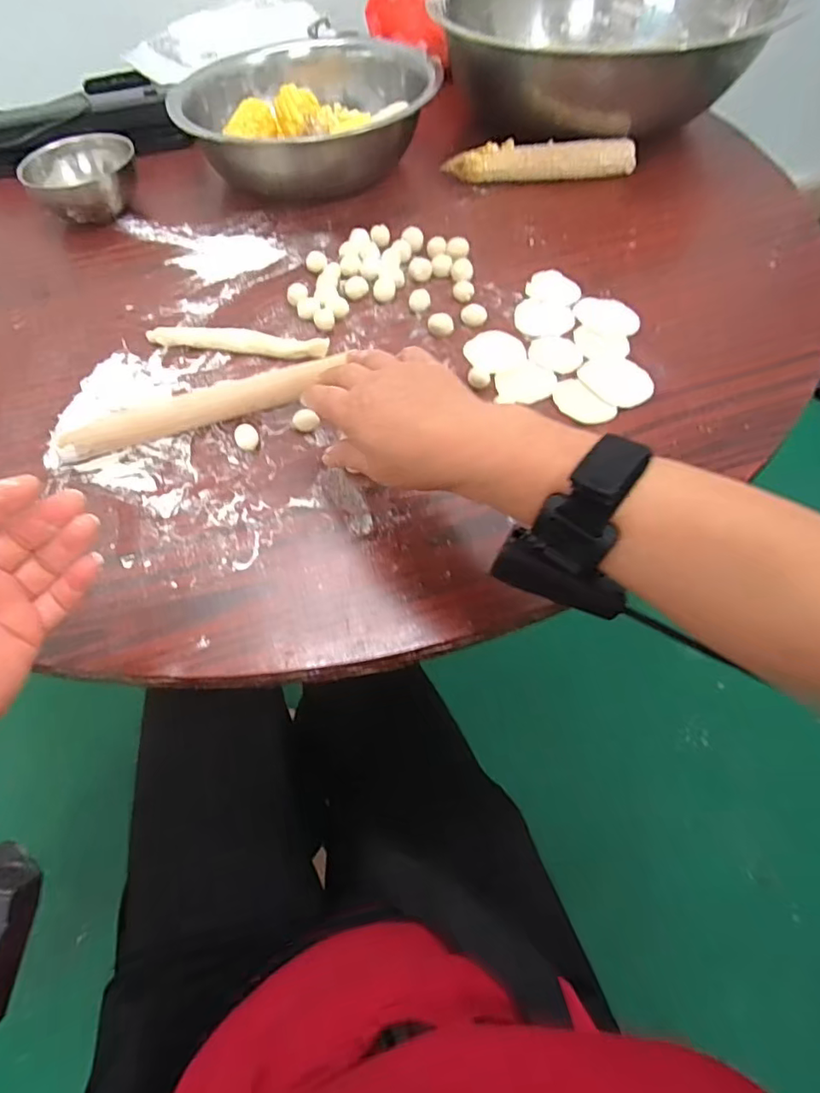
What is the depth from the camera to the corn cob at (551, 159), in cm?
64.7
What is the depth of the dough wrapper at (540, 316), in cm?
50.6
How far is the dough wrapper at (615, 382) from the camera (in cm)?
45.4
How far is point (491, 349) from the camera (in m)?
0.481
